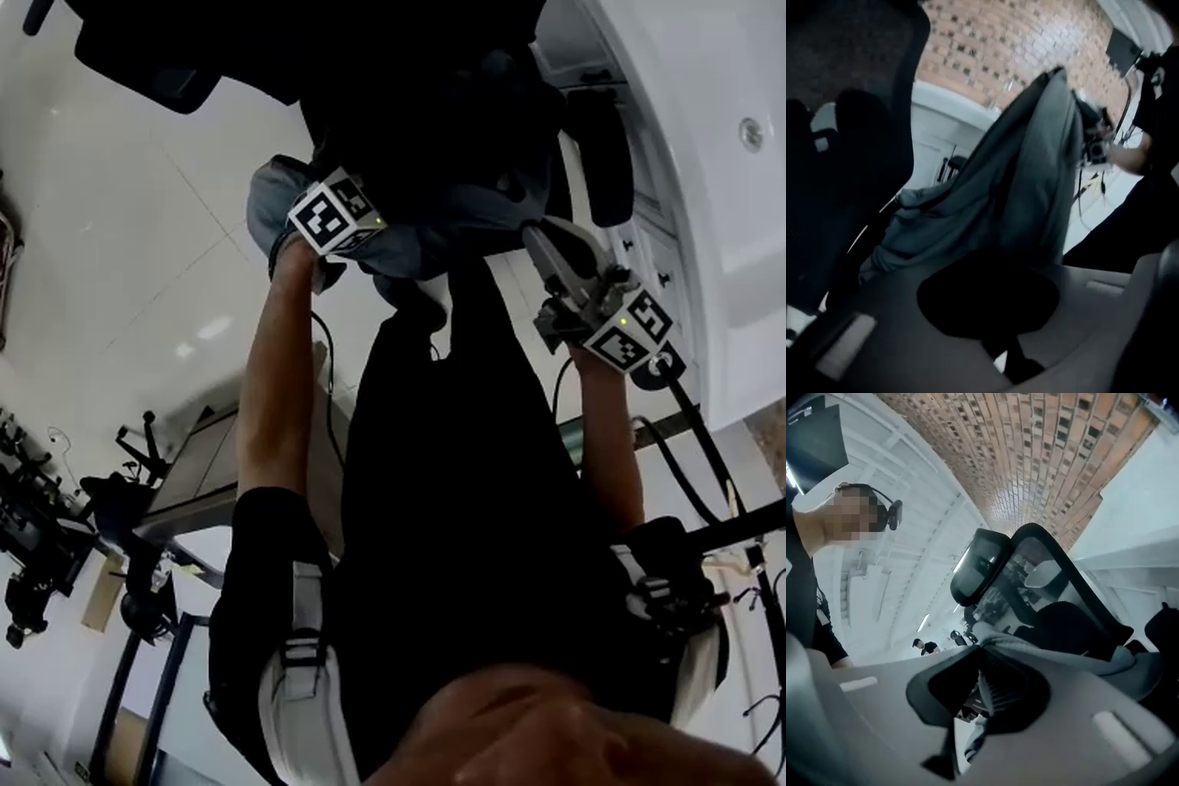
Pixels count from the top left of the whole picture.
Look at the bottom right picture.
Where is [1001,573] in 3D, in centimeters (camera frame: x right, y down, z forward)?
(7.1, -5.9, 43.2)

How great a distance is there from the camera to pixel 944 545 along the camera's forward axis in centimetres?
251.5

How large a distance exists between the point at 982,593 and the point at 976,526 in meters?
2.982

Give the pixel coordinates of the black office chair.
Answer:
[1073,623]

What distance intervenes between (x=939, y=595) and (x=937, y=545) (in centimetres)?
216.5

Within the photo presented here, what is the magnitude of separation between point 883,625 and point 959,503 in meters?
3.481

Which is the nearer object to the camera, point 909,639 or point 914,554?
point 914,554

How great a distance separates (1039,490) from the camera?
64.5 cm

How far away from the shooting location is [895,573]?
1985 mm

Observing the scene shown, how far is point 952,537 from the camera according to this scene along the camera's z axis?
254.9 cm

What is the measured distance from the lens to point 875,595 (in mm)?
1632

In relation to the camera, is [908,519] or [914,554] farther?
[914,554]

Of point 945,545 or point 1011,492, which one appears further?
point 945,545

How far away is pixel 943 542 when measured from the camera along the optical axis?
7.982ft

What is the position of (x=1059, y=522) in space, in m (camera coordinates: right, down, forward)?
(0.669, -0.577, 0.819)

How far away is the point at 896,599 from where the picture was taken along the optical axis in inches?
95.41

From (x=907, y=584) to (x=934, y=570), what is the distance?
2.558 feet

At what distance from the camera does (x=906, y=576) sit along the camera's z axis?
7.443 feet
